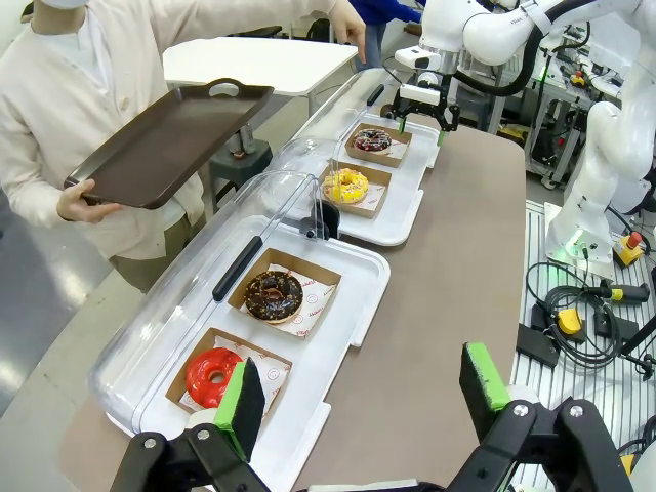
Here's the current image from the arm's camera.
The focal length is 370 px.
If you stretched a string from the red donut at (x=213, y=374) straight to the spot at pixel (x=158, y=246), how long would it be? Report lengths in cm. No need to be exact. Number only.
41
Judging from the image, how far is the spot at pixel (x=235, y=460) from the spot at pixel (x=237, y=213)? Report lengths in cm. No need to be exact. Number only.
43
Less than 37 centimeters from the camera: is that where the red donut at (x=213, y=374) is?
Nope
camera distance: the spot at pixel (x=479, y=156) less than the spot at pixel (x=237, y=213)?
Nope
